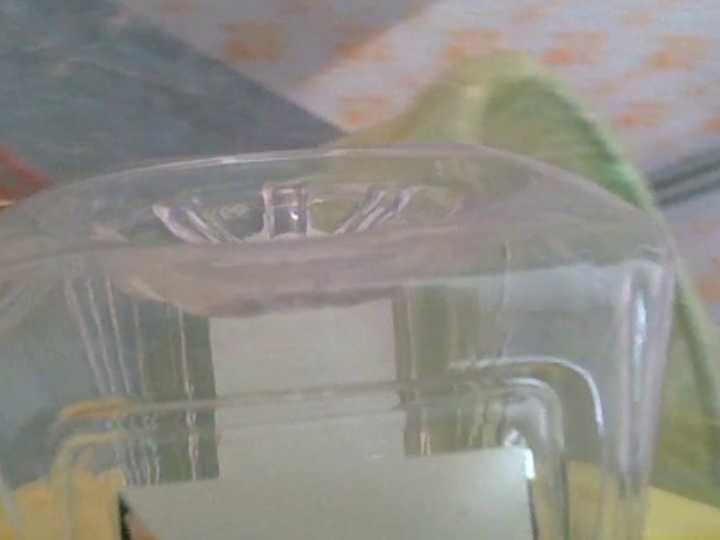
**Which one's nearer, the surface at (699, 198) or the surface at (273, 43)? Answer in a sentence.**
The surface at (273, 43) is in front.

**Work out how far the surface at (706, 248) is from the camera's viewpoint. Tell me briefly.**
797mm from the camera.

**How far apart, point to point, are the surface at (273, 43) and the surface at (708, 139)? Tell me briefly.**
Looks like 484mm.

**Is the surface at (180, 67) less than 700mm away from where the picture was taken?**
yes

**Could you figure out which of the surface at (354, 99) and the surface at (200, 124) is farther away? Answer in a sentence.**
The farther one is the surface at (354, 99).

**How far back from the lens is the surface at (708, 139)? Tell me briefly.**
Estimated at 766mm.

